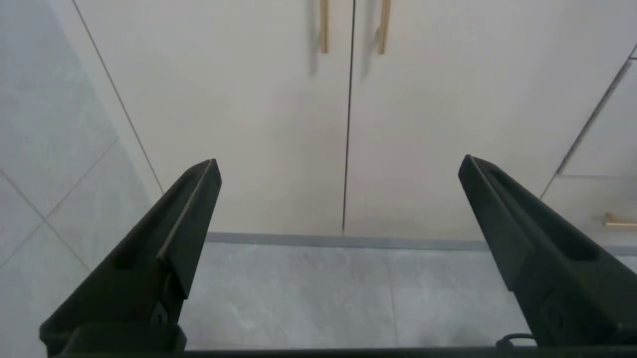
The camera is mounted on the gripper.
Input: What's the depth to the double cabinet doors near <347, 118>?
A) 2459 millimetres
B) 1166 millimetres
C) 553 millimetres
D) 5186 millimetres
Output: C)
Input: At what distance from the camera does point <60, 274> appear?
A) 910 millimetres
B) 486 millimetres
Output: B)
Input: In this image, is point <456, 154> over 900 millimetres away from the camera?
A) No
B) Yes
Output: A)
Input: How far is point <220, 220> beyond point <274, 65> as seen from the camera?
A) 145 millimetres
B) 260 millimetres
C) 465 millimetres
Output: B)
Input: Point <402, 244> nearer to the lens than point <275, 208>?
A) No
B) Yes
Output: A)
